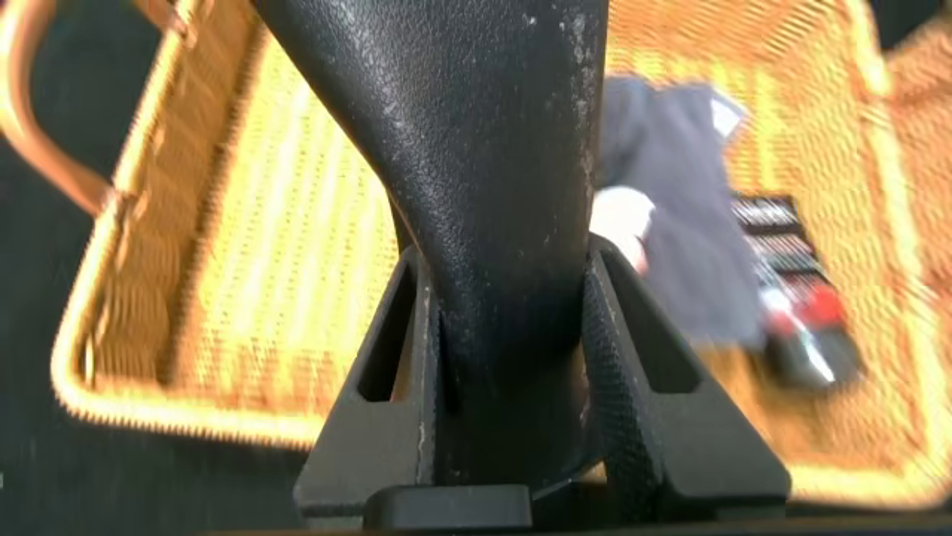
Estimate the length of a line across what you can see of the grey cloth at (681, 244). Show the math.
Actual size: about 15.8 cm
Edge pixels: (645, 82), (704, 343)
Apparent size = sqrt((704 - 645)^2 + (343 - 82)^2) = 268 px
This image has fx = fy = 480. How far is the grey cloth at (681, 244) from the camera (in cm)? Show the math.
Depth = focal length * actual size / apparent size = 480 * 15.8 / 268 = 28.3 cm
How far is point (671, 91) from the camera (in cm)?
29.7
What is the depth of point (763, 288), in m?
0.261
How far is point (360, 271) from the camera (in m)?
0.288
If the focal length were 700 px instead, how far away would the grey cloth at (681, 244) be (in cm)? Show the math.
Depth = focal length * actual size / apparent size = 700 * 15.8 / 268 = 41.3 cm
